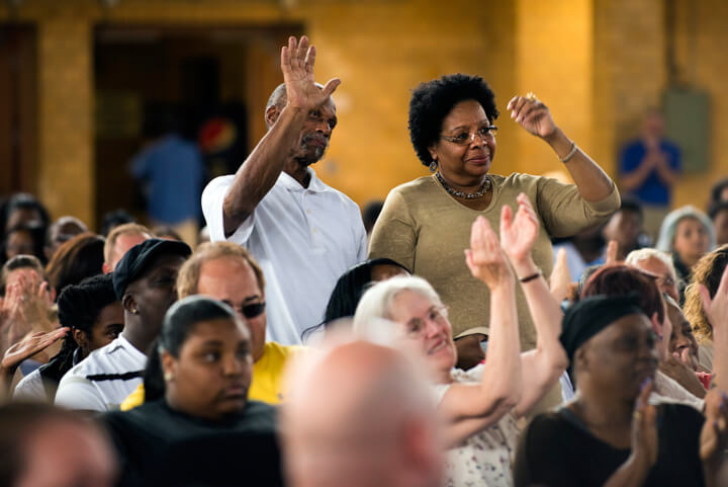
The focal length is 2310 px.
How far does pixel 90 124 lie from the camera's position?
2108 cm

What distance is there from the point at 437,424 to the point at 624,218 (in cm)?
1107

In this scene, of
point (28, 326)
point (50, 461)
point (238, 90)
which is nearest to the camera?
point (50, 461)

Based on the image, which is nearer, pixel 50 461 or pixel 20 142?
pixel 50 461

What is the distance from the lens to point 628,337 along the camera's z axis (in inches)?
205

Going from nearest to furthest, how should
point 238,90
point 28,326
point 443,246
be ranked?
1. point 443,246
2. point 28,326
3. point 238,90

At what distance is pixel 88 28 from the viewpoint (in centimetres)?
2086

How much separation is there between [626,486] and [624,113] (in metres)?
15.4

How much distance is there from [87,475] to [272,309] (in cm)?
396

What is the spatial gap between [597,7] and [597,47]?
0.34 m

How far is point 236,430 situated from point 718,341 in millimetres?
1665

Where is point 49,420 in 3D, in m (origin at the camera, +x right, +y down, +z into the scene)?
(-0.44, 0.25, 3.20)

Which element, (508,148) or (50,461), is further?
(508,148)

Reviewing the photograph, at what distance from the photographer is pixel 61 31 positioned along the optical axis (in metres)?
20.8

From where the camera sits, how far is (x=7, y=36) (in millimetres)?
20916

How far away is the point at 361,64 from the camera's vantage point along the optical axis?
21697 millimetres

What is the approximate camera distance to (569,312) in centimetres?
545

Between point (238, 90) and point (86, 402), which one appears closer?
point (86, 402)

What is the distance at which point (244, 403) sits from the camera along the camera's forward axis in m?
5.02

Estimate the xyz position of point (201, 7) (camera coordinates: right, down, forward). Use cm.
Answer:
(-148, -215, 2099)

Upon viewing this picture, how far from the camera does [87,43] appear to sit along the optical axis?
20.8 metres

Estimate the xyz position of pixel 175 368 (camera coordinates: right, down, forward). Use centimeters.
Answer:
(-41, 27, 504)

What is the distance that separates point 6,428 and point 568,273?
14.2 feet
